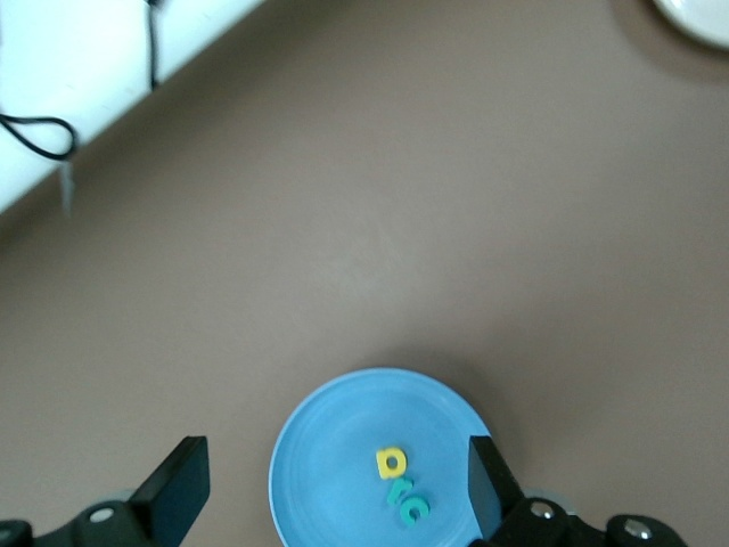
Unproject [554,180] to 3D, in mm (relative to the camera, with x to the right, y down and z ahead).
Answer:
(169, -89, 398)

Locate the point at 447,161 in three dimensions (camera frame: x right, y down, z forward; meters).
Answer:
(0.073, -0.108, 0.405)

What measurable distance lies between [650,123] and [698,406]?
0.834 ft

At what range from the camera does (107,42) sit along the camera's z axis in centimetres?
42.5

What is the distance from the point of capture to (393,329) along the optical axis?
0.398 m

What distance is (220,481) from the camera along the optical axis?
0.397 m

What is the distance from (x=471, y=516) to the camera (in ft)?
1.230

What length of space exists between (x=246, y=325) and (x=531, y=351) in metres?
0.257

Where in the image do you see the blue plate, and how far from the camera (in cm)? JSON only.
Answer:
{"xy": [325, 457], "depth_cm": 38.8}

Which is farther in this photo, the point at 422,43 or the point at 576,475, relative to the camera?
the point at 422,43

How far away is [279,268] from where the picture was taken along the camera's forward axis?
40.6 cm

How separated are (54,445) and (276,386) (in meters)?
0.216

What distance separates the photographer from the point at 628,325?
387 mm

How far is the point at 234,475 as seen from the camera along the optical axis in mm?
397

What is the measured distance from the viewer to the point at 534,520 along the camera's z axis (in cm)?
10.0

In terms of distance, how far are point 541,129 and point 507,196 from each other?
70 millimetres

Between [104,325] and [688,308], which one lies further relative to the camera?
[104,325]
